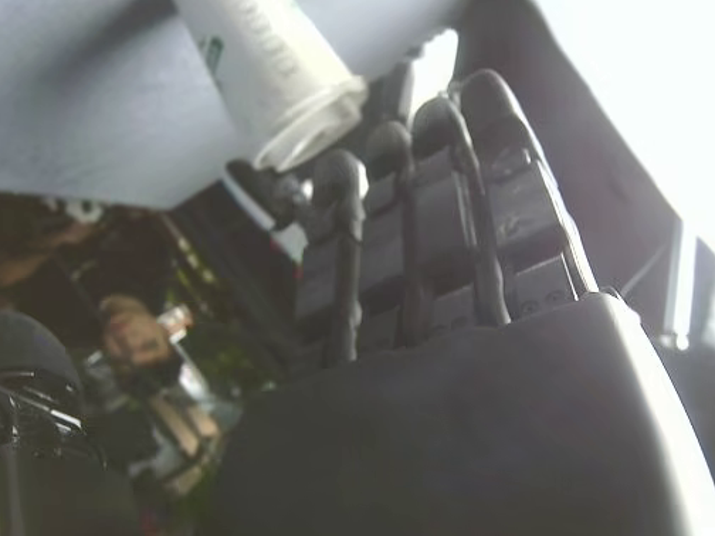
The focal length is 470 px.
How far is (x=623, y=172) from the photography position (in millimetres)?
662

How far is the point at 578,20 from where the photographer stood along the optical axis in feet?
1.959

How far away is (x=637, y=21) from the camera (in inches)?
21.59

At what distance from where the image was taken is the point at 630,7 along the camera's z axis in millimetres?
542

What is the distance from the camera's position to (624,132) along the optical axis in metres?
0.635

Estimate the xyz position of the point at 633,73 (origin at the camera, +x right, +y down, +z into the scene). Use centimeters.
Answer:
(35.1, -24.8, 58.7)

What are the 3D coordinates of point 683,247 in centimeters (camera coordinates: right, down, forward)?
(43.1, -2.7, 60.7)

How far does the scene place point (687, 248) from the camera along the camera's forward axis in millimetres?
606

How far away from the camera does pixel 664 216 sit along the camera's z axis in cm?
63.9

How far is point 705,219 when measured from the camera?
0.605 m

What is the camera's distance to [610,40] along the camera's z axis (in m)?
0.582
